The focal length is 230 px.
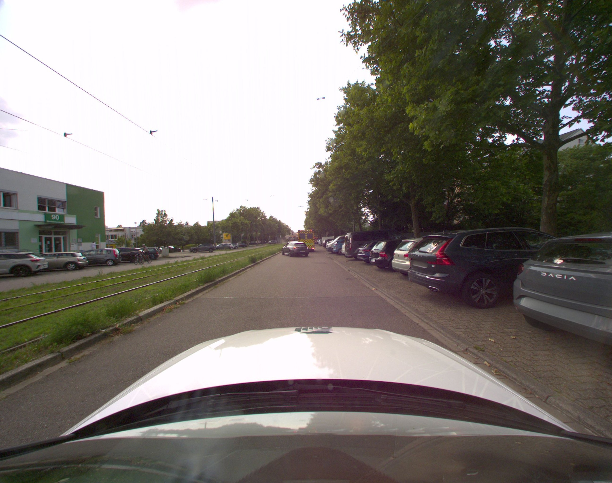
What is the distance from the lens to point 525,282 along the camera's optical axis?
3389 millimetres

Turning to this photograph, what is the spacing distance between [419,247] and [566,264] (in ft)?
10.6

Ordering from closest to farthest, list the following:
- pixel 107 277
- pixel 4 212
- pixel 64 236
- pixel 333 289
1. pixel 333 289
2. pixel 107 277
3. pixel 4 212
4. pixel 64 236

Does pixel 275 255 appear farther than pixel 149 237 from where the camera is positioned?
No

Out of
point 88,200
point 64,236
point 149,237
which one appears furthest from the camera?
point 149,237

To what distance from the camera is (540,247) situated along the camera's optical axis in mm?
3384

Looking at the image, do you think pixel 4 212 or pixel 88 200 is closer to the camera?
pixel 4 212

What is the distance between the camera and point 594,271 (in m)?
2.55

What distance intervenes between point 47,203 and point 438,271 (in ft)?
144

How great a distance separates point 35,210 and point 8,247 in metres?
4.44

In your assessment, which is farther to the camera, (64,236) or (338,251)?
(64,236)

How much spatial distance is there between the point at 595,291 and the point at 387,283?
5.37 meters

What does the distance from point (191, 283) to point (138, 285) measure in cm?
270

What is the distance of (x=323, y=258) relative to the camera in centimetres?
2003

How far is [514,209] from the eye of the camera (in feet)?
85.4

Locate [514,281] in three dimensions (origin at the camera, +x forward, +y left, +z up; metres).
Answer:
(3.59, -3.20, -0.64)

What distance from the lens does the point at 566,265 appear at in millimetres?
2812

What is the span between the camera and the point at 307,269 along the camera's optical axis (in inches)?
474

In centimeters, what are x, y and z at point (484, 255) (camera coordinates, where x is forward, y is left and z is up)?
(479, -365, -31)

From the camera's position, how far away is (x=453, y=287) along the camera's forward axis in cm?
481

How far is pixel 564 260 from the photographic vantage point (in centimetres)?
288

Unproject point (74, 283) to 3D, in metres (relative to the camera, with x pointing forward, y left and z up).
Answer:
(9.27, 9.55, -1.72)

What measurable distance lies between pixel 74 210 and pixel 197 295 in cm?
3519
